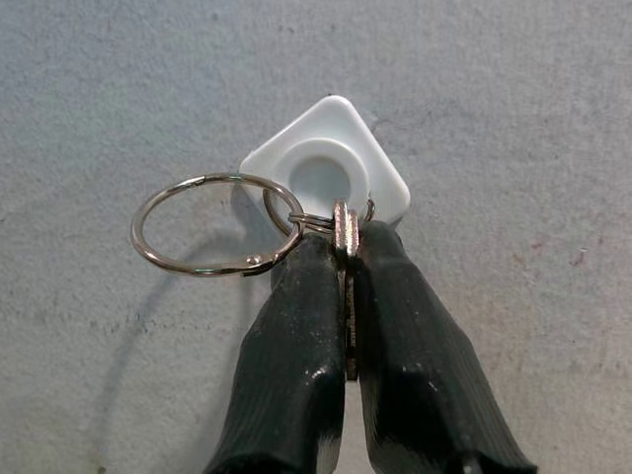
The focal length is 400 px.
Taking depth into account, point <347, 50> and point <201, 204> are 2.5 in apart.
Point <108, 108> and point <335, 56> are 2.9 in apart.
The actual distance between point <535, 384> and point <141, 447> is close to 5.8 in.
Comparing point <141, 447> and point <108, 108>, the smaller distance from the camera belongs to point <108, 108>.
